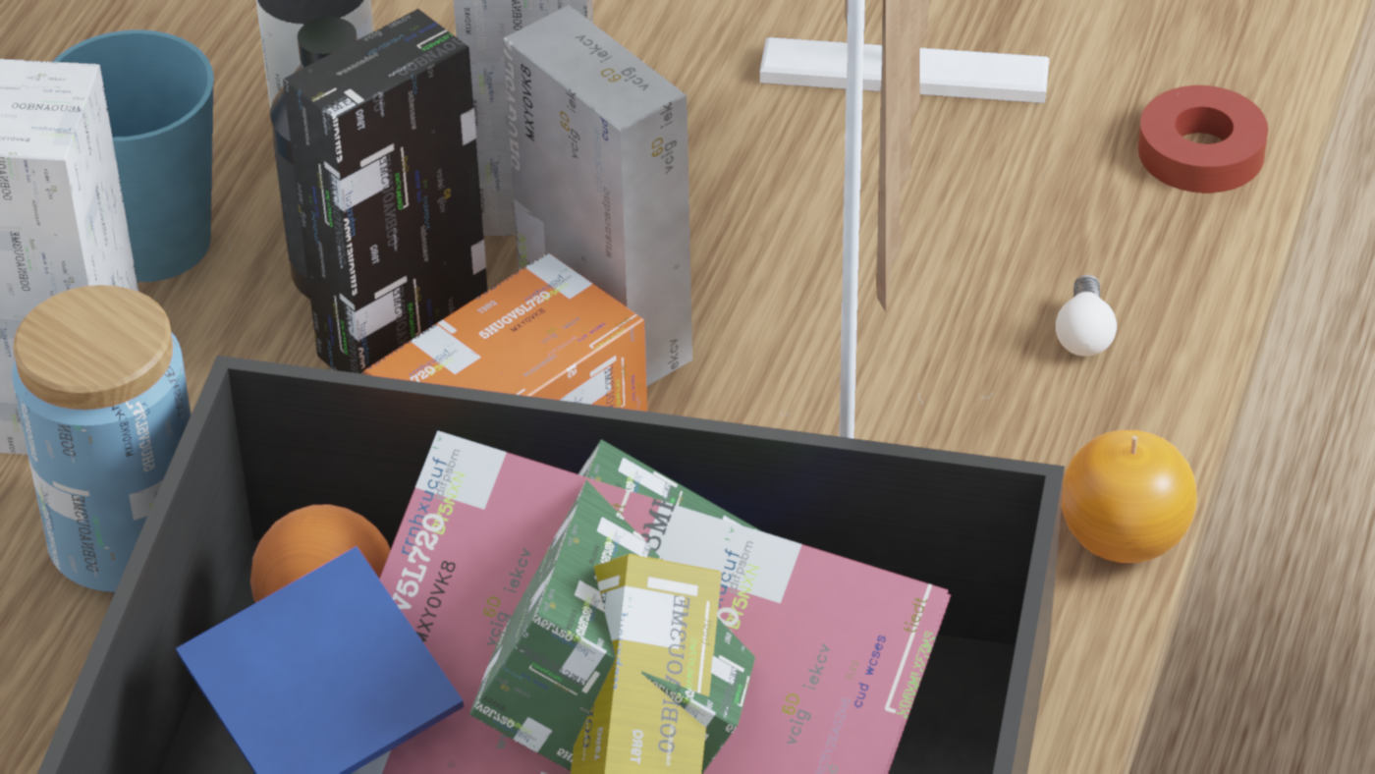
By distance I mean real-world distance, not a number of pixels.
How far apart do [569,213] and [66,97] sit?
258 mm

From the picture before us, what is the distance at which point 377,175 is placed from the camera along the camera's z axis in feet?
5.570

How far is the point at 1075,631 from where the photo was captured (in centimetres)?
166.2

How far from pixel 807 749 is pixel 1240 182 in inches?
21.19

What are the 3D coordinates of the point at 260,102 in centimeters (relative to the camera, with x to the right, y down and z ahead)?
(-24.0, -16.0, 195.6)

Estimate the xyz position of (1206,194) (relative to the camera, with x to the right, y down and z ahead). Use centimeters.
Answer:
(28.2, -10.4, 188.7)

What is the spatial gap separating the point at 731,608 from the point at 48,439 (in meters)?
0.339

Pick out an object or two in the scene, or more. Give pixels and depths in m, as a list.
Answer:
- box [387, 189]: 1.708 m
- bulb [1085, 319]: 1.777 m

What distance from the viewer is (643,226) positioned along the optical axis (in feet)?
5.613

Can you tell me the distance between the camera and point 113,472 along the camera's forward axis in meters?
1.626

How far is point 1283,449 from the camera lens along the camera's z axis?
2626 millimetres

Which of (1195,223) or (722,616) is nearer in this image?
(722,616)

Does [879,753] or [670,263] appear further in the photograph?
[670,263]

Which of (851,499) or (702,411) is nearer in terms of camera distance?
(851,499)

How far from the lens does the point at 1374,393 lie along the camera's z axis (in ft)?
8.753

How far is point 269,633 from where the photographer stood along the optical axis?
4.995 ft

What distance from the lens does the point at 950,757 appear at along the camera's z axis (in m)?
1.604

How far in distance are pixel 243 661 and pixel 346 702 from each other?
50 millimetres
